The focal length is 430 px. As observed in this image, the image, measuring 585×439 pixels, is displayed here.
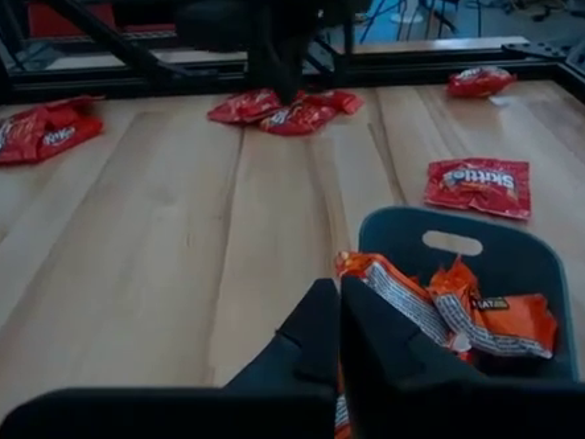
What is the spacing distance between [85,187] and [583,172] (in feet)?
1.487

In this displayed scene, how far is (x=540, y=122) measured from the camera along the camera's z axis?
1.516ft

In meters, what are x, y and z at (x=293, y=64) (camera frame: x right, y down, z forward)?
(0.001, -0.138, 0.383)

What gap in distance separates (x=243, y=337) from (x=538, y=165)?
0.313 metres

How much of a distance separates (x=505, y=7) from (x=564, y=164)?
4.102m

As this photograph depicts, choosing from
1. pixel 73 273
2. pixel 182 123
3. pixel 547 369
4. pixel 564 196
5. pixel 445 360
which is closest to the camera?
pixel 445 360

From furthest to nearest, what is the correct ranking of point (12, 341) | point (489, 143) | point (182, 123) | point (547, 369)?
point (182, 123) > point (489, 143) > point (12, 341) > point (547, 369)

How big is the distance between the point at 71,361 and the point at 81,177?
0.713 feet

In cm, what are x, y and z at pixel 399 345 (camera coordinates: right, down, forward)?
(1.7, 2.0, 6.9)

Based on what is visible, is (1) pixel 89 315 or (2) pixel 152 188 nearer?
(1) pixel 89 315

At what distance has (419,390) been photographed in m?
0.055

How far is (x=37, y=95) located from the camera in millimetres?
556

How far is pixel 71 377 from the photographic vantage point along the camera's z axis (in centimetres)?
24.1

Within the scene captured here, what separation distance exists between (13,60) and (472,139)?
0.579 m

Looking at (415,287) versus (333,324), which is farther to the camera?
(415,287)

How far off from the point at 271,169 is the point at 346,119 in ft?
0.426

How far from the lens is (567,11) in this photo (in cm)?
354.7

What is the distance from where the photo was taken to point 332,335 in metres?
0.074

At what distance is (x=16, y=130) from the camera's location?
445 mm

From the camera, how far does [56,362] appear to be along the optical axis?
250mm

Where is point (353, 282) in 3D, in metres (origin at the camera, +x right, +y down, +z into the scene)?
(0.014, 0.015, 0.102)

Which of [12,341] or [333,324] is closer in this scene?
[333,324]

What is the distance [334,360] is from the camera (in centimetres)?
6.7
